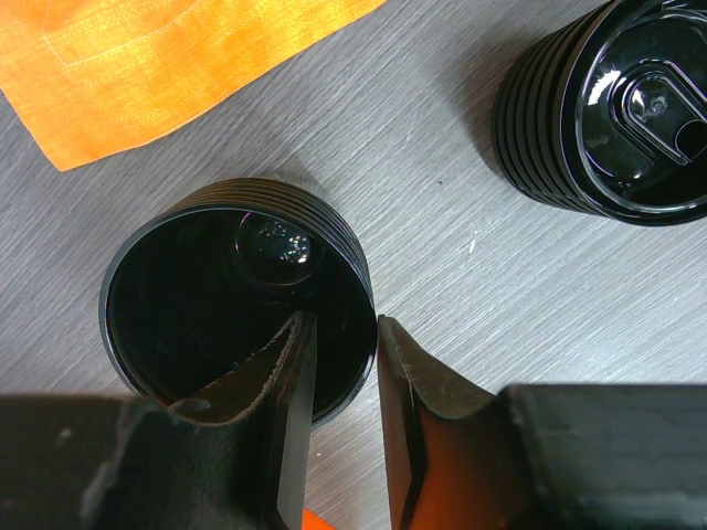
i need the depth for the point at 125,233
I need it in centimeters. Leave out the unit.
26.0
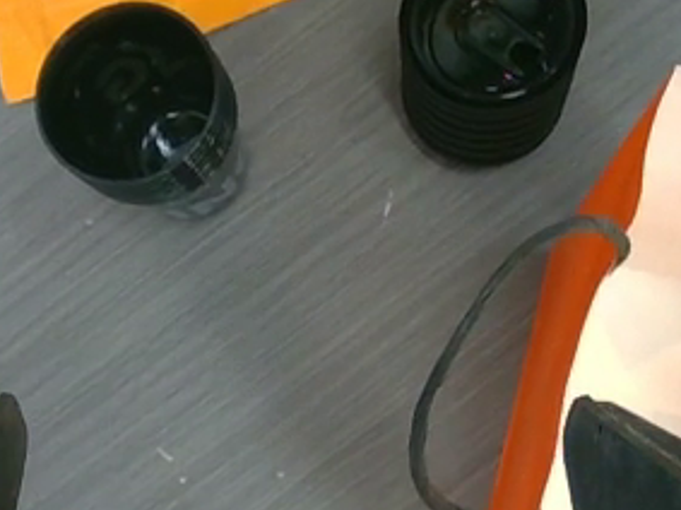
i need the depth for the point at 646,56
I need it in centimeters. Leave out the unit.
54.6
